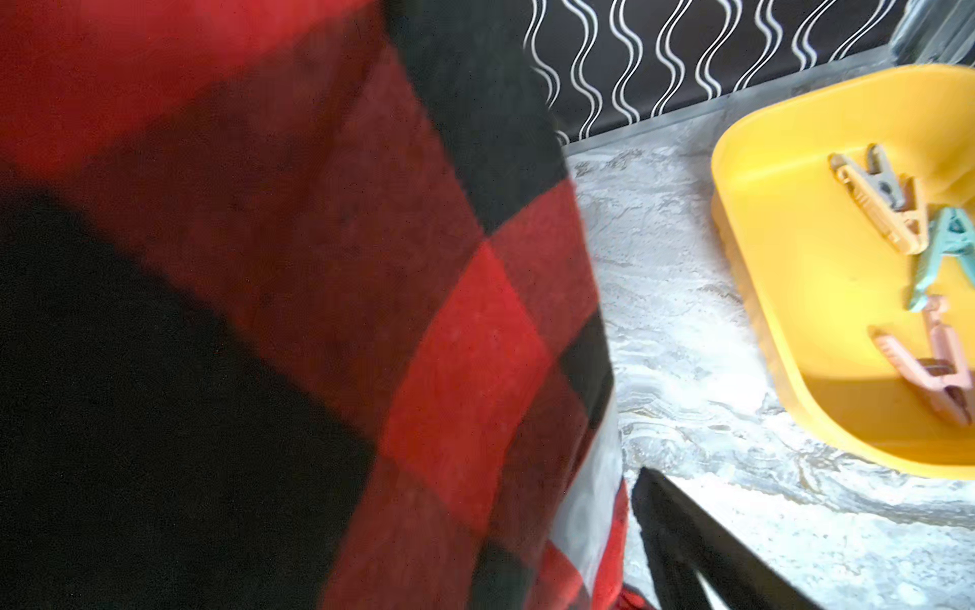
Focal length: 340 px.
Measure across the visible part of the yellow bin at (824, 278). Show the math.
Physical span ≈ 25.0 cm
Opposite edges: (843, 83), (843, 449)
Span in the image = 449 − 83 = 366 px
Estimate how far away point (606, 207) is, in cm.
36.5
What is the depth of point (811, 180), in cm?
29.5
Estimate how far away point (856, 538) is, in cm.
21.6
